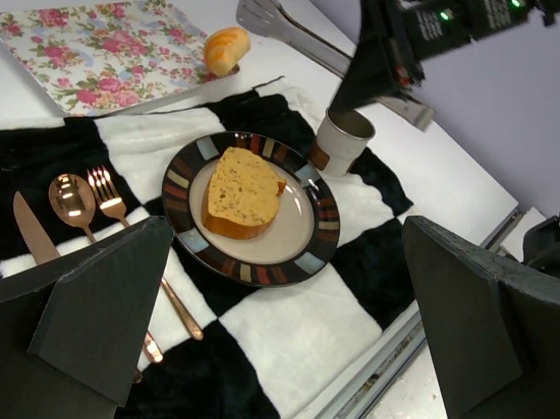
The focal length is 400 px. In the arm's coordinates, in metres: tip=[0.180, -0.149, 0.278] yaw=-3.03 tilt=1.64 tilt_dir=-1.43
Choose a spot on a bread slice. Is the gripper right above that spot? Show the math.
Bread slice: at (241, 200)
Where the gripper would land: (167, 401)
Gap right in the image ≈ 0.036 m
Gap up in the image ≈ 0.207 m
Image right, in the arm's axes = (cos(yaw), sin(yaw)) = (cos(-3.03), sin(-3.03)) = (-0.994, -0.111)
Image up, in the arm's axes = (-sin(yaw), cos(yaw)) = (0.111, -0.994)
Move = gap right × image right + gap up × image up = 0.036 × (-0.994, -0.111) + 0.207 × (0.111, -0.994) = (-0.013, -0.210) m
Target = tip + move = (0.180, -0.149) + (-0.013, -0.210) = (0.167, -0.359) m
Length of the move = √((-0.013)² + (-0.210)²) = 0.210 m
Lined up (within 0.02 m)? 0.210 ≥ 0.02, so no
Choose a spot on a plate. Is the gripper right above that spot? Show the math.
Plate: at (298, 243)
Where the gripper would land: (167, 401)
Gap right in the image ≈ 0.117 m
Gap up in the image ≈ 0.183 m
Image right, in the arm's axes = (cos(yaw), sin(yaw)) = (cos(-3.03), sin(-3.03)) = (-0.994, -0.111)
Image up, in the arm's axes = (-sin(yaw), cos(yaw)) = (0.111, -0.994)
Move = gap right × image right + gap up × image up = 0.117 × (-0.994, -0.111) + 0.183 × (0.111, -0.994) = (-0.096, -0.195) m
Target = tip + move = (0.180, -0.149) + (-0.096, -0.195) = (0.084, -0.344) m
Length of the move = √((-0.096)² + (-0.195)²) = 0.217 m
Lined up (within 0.02 m)? 0.217 ≥ 0.02, so no
